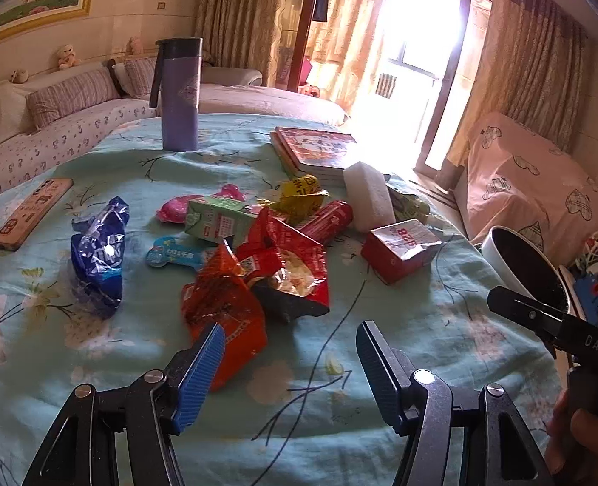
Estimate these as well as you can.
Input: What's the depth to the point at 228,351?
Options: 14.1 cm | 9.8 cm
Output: 14.1 cm
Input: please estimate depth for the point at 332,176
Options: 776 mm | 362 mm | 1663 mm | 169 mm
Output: 362 mm
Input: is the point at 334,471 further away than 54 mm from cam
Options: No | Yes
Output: Yes
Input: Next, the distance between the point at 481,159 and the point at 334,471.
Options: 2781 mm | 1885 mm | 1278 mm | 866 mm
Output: 1885 mm
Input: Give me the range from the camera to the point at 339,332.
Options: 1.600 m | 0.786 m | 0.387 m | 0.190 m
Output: 0.190 m
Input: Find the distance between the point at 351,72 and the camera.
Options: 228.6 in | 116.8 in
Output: 116.8 in
